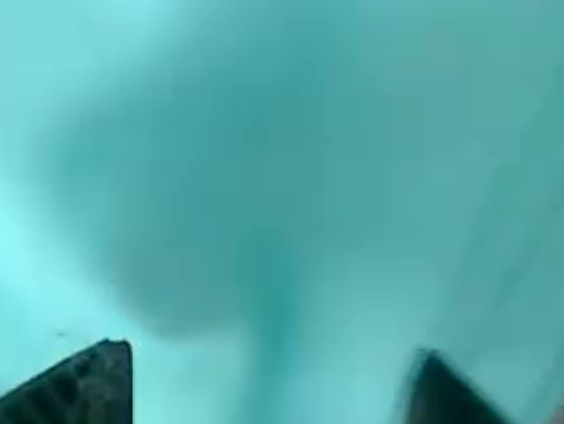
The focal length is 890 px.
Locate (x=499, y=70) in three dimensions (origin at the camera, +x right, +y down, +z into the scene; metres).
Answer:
(0.031, -0.020, 0.131)

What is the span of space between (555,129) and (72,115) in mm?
70

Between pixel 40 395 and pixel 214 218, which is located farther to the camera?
pixel 214 218

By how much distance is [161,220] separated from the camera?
0.13 m

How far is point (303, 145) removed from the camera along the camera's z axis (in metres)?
0.13

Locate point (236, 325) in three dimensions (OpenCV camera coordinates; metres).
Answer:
(-0.007, 0.018, 0.140)

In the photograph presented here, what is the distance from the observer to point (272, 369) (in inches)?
5.64

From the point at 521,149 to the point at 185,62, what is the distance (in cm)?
5.1

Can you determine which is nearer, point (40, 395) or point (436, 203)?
point (40, 395)

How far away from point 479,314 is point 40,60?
7.7cm

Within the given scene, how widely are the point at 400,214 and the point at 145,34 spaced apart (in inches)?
1.83

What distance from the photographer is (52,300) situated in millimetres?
136

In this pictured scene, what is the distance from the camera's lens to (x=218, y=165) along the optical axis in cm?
13.2

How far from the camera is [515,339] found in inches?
5.66

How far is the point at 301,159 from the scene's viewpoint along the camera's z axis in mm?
133

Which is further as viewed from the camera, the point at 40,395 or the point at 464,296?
the point at 464,296

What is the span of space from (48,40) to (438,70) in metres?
0.06

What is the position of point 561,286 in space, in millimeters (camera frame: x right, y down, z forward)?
(42, 11, 142)

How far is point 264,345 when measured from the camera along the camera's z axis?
0.465 feet

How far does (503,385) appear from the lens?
147 mm
